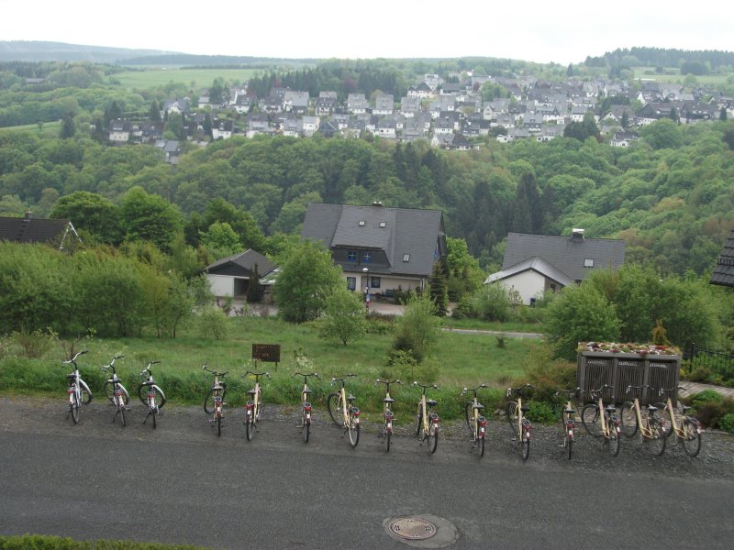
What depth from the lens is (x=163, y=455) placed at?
1125 cm

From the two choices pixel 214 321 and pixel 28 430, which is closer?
pixel 28 430

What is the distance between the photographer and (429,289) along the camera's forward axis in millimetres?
39875

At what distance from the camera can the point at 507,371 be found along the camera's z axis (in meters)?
23.3

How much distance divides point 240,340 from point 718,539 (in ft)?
70.3

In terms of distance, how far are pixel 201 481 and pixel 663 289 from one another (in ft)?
52.2

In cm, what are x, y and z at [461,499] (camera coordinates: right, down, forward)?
(123, 290, 1020)

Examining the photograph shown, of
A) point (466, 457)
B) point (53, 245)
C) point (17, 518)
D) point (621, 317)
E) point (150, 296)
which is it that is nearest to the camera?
point (17, 518)

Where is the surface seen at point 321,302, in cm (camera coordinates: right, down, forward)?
(-198, 122, 3447)

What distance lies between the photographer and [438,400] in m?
13.6

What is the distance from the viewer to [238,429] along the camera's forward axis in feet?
40.6

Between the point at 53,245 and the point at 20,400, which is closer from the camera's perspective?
the point at 20,400

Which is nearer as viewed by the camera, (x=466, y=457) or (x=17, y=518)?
(x=17, y=518)

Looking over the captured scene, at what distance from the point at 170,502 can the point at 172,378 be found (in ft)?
14.4

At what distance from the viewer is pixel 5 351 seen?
15.5 metres

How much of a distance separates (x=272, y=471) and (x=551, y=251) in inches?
1606

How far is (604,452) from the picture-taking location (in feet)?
39.2

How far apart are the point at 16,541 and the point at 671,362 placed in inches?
407

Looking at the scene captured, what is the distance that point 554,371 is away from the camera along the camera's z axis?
14219 mm

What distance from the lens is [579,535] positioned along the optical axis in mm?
9312

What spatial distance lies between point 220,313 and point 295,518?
19992mm

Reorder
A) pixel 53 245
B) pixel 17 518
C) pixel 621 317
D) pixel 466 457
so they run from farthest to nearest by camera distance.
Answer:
pixel 53 245 > pixel 621 317 > pixel 466 457 > pixel 17 518

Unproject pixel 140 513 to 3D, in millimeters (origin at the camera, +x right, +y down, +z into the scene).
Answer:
(-2701, 2854, 9438)
